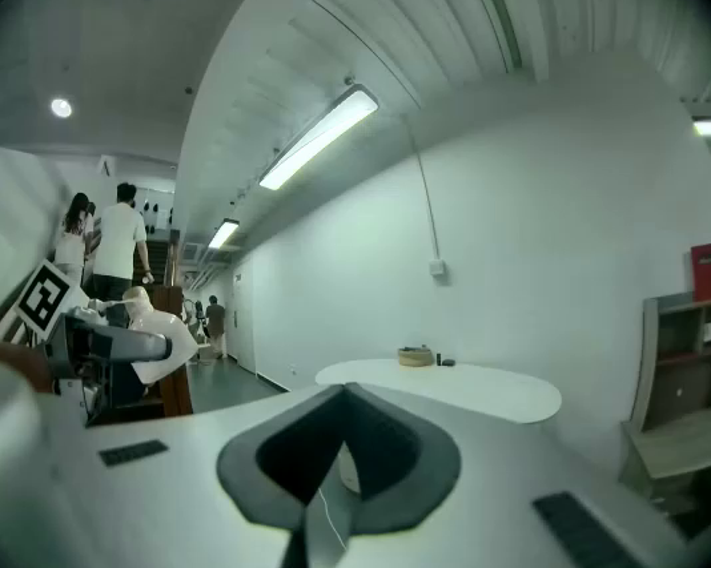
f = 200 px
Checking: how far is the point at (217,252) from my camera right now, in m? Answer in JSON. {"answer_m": 3.588}
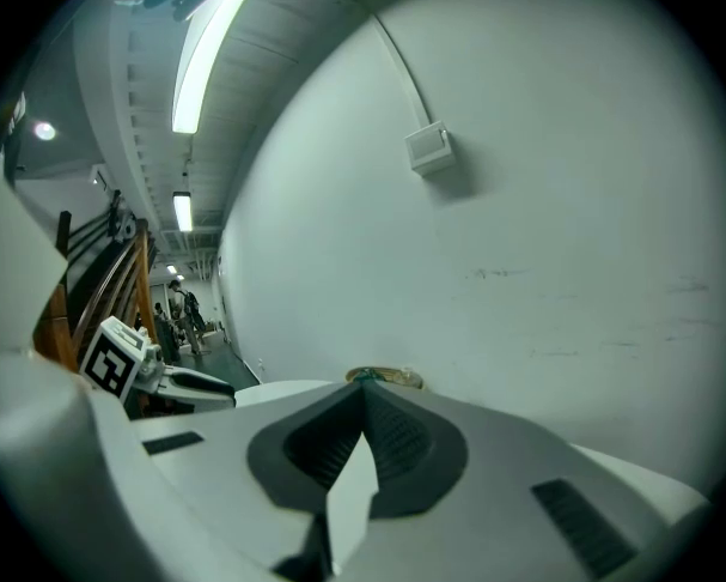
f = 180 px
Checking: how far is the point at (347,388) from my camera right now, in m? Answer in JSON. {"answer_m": 0.098}
